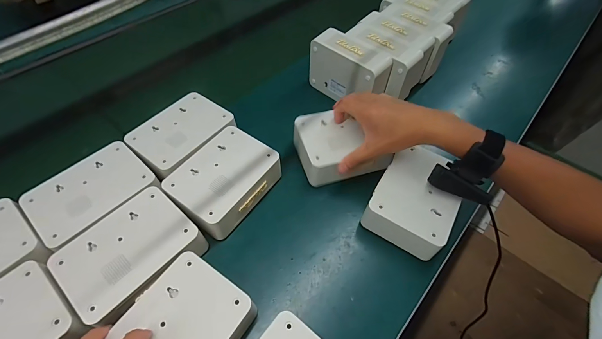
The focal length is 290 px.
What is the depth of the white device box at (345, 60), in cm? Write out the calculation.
Endpoints: (309, 64), (392, 64)
True size ≈ 14.9 cm
Apparent size = 392 - 309 = 83 px
Depth = focal length * true size / apparent size = 290 * 14.9 / 83 = 52.1 cm
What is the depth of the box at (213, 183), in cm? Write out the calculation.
Endpoints: (188, 216), (261, 142)
True size ≈ 15.4 cm
Apparent size = sqrt((261 - 188)^2 + (216 - 142)^2) = 104 px
Depth = focal length * true size / apparent size = 290 * 15.4 / 104 = 42.9 cm
